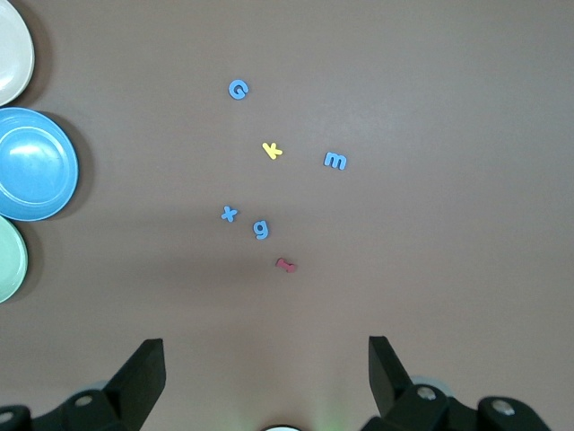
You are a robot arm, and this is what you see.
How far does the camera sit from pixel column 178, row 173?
I'd estimate 62.7 cm.

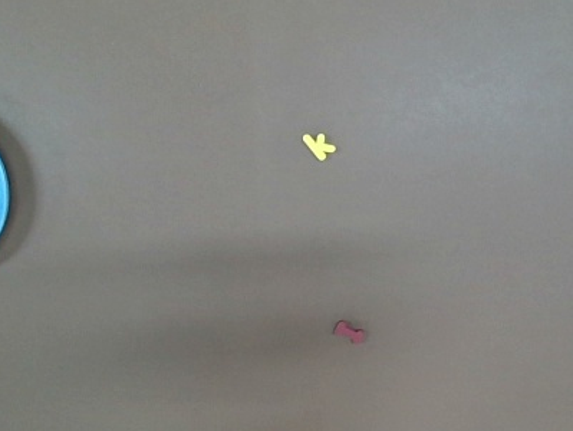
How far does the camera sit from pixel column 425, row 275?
I'd estimate 60.7 cm.

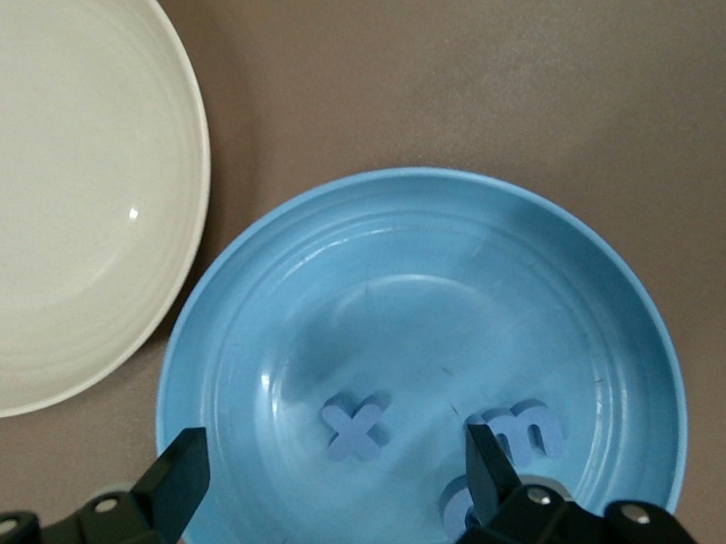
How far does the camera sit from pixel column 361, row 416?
I'd estimate 17.9 cm.

